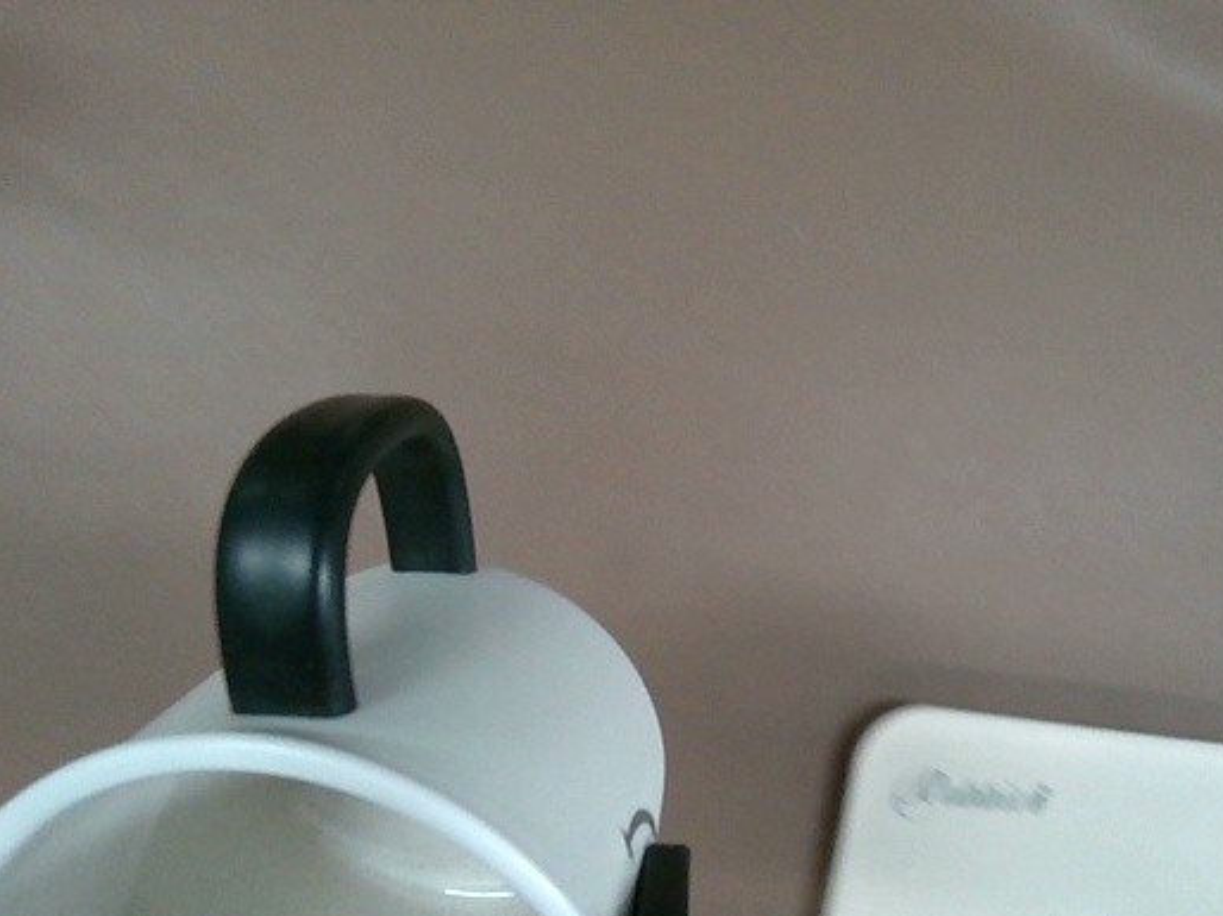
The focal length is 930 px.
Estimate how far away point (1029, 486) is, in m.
0.477
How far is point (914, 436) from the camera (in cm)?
46.4
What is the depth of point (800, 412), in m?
0.452
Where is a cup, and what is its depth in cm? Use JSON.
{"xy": [289, 831], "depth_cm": 18.5}
